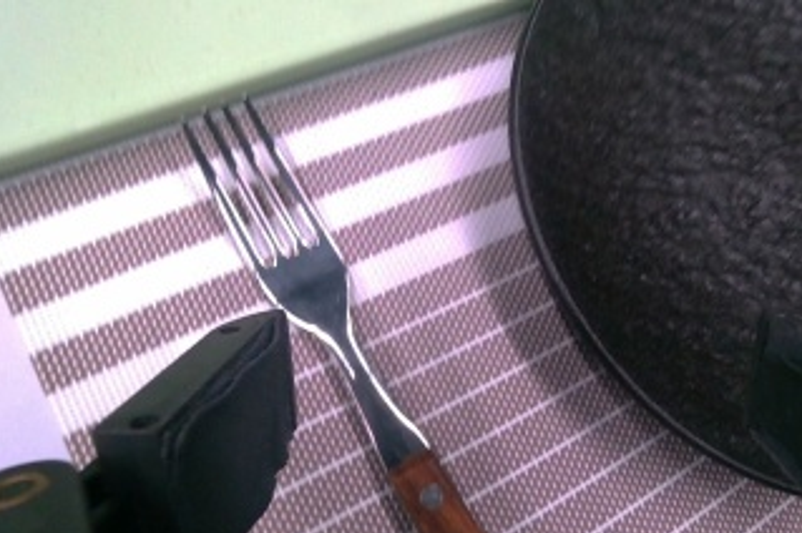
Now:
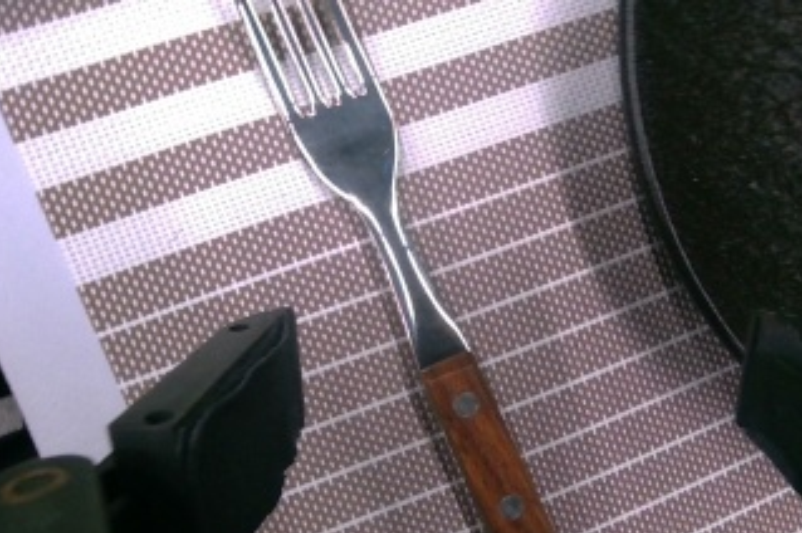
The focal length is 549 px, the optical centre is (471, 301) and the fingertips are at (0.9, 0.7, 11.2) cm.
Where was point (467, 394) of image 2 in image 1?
[431, 486]
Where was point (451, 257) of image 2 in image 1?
[403, 369]
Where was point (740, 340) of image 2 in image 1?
[659, 405]
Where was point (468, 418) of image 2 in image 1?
[435, 509]
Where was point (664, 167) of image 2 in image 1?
[567, 271]
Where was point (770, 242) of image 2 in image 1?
[667, 320]
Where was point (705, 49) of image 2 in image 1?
[583, 180]
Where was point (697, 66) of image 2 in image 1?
[580, 193]
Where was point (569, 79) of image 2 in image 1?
[484, 214]
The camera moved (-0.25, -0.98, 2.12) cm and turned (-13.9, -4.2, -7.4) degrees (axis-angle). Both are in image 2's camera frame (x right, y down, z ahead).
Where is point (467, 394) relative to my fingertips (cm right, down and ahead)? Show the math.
In image 1: (431, 486)
Lens distortion: small
With the camera's turn undone = (431, 486) rotated by (13.9, 4.2, 7.4) degrees = (458, 343)
Shift in y = 343 - 394 = -51 px
Pixels from centre = 343 - 301 = 42 px
Depth = (focal length * move down - pixels from centre * move ahead) / shift = (549 * (-0.98) - 42 * 2.12) / (-51) = (-538.02 - 89.04) / (-51) = -627.06 / (-51) = 12.3 cm
Right of the camera = (x - centre x) * depth / focal length = (467 - 471) * 12.3 / 549 = -0.1 cm
Down from the camera = (y - centre y) * depth / focal length = (394 - 301) * 12.3 / 549 = 2.1 cm
Offset = (right, down, depth) - fingertips = (-0.1, 2.1, 12.3) - (0.9, 0.7, 11.2) = (-1.0, 1.4, 1.1) cm
Between the fingers? maybe
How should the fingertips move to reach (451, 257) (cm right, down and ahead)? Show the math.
In image 1: (403, 369)
Lens distortion: small
With the camera's turn undone = (403, 369) rotated by (13.9, 4.2, 7.4) degrees = (444, 229)
Shift in y = 229 - 257 = -28 px
Pixels from centre = 229 - 301 = -72 px
Depth = (focal length * move down - pixels from centre * move ahead) / shift = (549 * (-0.98) - (-72) * 2.12) / (-28) = (-538.02 - (-152.64)) / (-28) = -385.38 / (-28) = 13.8 cm
Right of the camera = (x - centre x) * depth / focal length = (451 - 471) * 13.8 / 549 = -0.5 cm
Down from the camera = (y - centre y) * depth / focal length = (257 - 301) * 13.8 / 549 = -1.1 cm
Offset = (right, down, depth) - fingertips = (-0.5, -1.1, 13.8) - (0.9, 0.7, 11.2) = (-1.4, -1.8, 2.6) cm
Between the fingers? no
